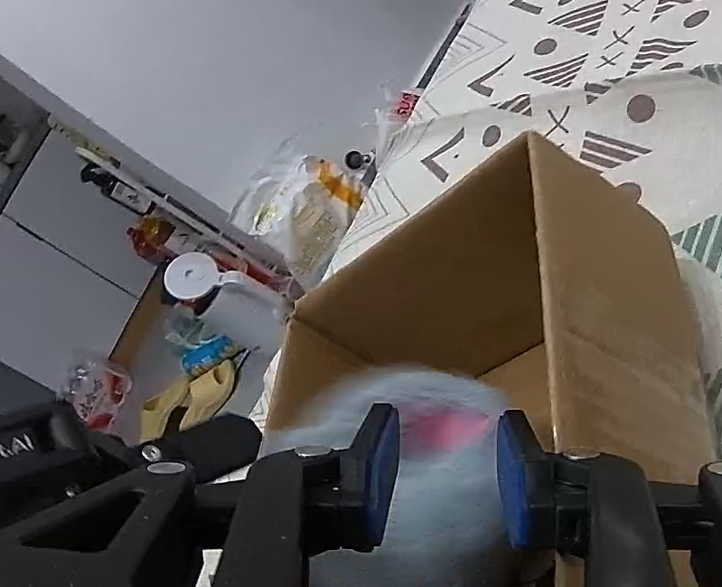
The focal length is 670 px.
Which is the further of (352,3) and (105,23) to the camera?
(352,3)

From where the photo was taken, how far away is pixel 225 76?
129.9 centimetres

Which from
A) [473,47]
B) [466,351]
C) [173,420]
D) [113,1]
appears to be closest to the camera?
[466,351]

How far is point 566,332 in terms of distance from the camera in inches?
6.25

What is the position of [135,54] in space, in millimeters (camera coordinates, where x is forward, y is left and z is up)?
(1214, 450, 456)

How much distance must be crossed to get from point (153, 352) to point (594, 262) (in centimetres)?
221.8

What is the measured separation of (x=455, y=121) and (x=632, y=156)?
6.59 inches

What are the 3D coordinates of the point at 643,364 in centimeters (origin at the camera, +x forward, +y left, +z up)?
(17.5, -7.8, -2.0)

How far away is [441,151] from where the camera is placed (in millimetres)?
452

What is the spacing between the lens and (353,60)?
55.97 inches

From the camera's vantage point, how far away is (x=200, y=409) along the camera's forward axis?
1612mm

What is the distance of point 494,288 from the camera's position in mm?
272

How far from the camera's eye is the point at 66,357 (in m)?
2.337

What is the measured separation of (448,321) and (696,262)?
0.108 m

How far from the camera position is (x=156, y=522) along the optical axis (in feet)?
0.254

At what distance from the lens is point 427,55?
1499 millimetres

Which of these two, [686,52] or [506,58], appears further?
[506,58]

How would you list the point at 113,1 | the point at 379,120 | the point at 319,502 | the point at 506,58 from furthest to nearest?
the point at 379,120 → the point at 113,1 → the point at 506,58 → the point at 319,502

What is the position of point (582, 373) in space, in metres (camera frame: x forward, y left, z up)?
(0.155, -0.053, -0.020)

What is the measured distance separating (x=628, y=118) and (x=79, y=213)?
230.1cm

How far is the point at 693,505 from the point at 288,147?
1.285 metres

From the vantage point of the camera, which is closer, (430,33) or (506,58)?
(506,58)

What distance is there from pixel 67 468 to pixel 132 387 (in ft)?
7.375
